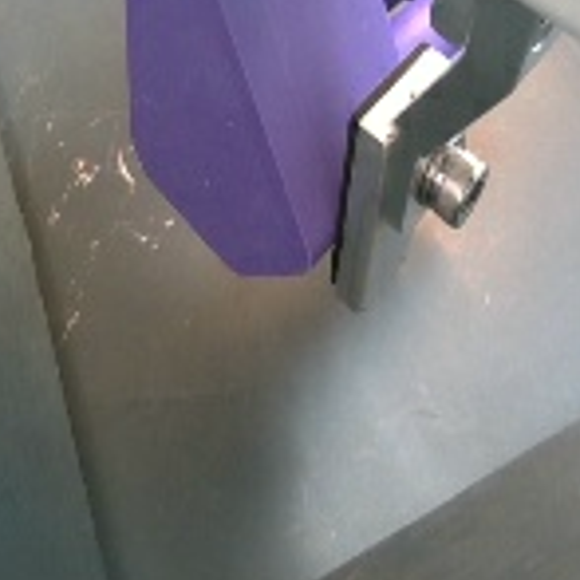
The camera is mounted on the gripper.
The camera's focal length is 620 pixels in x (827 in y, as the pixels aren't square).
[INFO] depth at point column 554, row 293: 22.8 cm
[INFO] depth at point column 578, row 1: 6.6 cm
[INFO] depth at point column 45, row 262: 20.4 cm
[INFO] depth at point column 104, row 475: 17.7 cm
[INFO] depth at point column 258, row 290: 21.1 cm
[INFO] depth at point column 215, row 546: 17.2 cm
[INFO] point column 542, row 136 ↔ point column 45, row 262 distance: 20.1 cm
